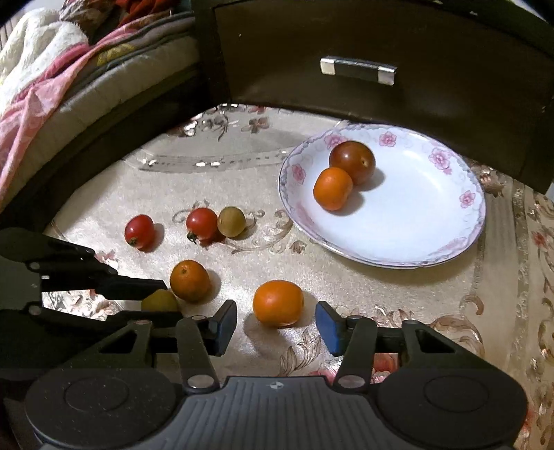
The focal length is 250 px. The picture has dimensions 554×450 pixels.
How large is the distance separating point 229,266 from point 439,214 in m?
0.18

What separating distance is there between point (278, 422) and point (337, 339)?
5.6 centimetres

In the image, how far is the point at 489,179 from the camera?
0.689ft

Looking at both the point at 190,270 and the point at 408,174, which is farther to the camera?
the point at 408,174

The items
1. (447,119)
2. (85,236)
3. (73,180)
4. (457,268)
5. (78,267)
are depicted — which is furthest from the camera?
(73,180)

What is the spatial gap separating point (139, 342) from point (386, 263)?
0.14 m

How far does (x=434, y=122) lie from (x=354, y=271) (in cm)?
20.9

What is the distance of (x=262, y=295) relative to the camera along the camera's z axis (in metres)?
0.15

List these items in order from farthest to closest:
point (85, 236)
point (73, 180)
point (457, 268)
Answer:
point (73, 180) → point (85, 236) → point (457, 268)

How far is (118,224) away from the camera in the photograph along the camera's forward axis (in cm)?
25.2

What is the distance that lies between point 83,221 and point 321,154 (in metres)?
0.30

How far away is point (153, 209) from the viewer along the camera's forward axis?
259 mm

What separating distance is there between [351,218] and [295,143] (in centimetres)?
13.8

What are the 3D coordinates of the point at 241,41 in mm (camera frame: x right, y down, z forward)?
(-53, -296, 285)

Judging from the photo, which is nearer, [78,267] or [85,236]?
[78,267]

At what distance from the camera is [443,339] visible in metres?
0.07

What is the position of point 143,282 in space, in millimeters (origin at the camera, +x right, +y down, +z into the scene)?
(-100, 28, 172)

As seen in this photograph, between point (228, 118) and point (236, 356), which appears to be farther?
point (228, 118)

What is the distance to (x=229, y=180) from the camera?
270mm

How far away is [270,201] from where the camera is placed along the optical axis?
0.793 feet

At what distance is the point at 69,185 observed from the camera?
266mm

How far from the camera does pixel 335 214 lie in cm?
21.0

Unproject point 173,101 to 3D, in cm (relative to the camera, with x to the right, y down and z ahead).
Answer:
(-17.8, -24.3, 36.4)
